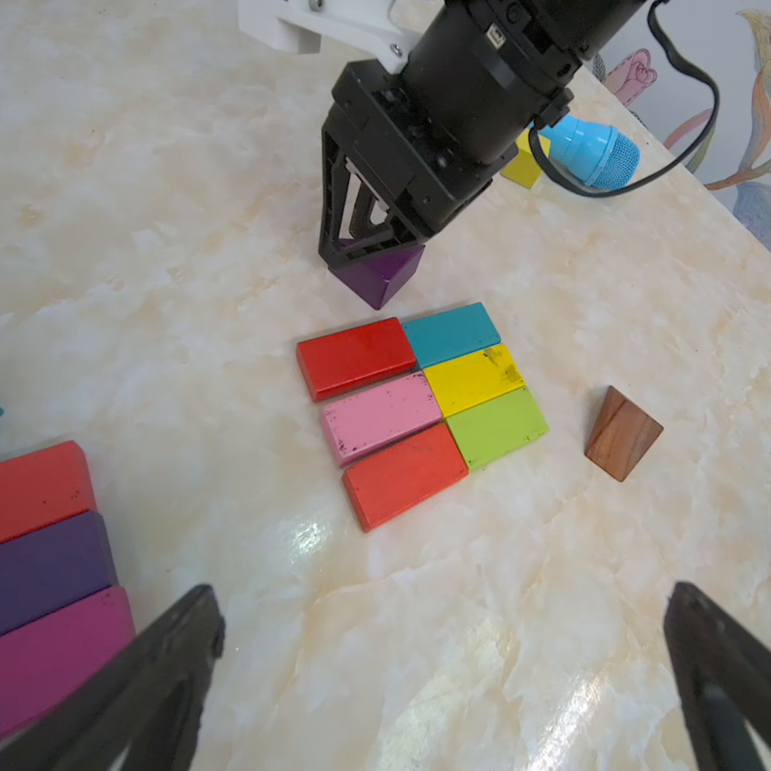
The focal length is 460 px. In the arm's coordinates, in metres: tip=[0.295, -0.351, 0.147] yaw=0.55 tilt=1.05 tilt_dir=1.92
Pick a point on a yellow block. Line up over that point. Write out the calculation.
Yellow block: at (477, 376)
Spot straight below the gripper: (347, 634)
Error right in the image ≈ 0.060 m
Error up in the image ≈ 0.124 m
Image right, in the arm's axes = (cos(yaw), sin(yaw)) = (cos(0.55), sin(0.55)) = (0.853, 0.523)
Image up, in the arm's axes = (-sin(yaw), cos(yaw)) = (-0.523, 0.853)
Move = error right · image right + error up · image up = 0.060 · (0.853, 0.523) + 0.124 · (-0.523, 0.853) = (-0.014, 0.137) m
Goal = tip + move = (0.295, -0.351) + (-0.014, 0.137) = (0.281, -0.214) m
Length of the move = √((-0.014)² + 0.137²) = 0.138 m
Lined up before the move (within 0.02 m)? 0.138 ≥ 0.02, so no
